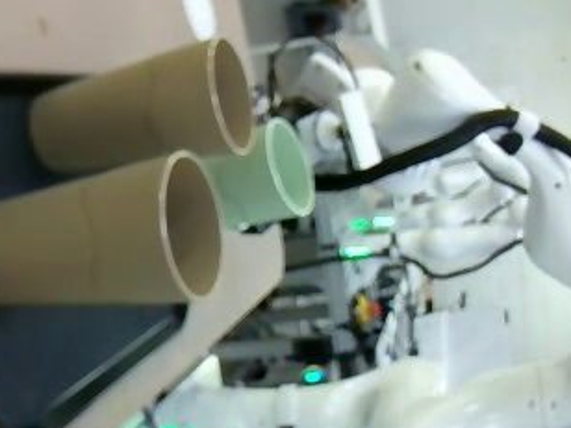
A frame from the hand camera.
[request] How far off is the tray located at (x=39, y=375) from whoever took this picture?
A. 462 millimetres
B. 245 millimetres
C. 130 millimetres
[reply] A
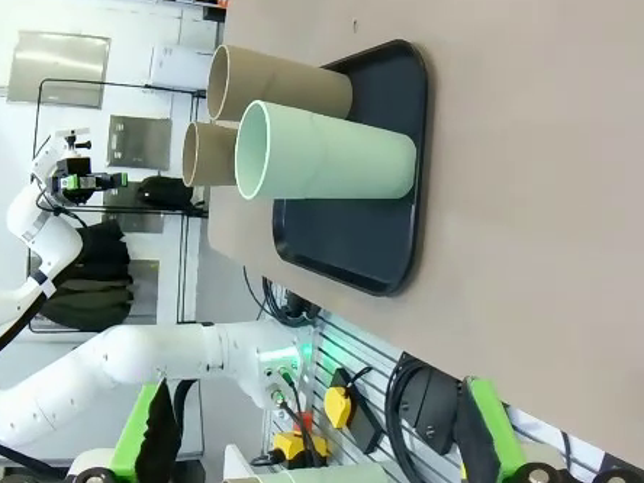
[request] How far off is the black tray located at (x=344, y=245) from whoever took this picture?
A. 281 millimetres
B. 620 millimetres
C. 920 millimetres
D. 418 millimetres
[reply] B
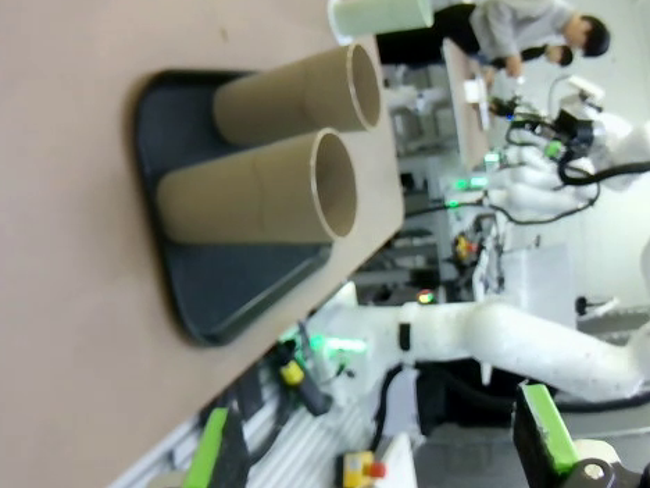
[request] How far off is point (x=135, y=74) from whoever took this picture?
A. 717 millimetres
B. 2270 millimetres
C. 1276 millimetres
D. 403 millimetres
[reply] D
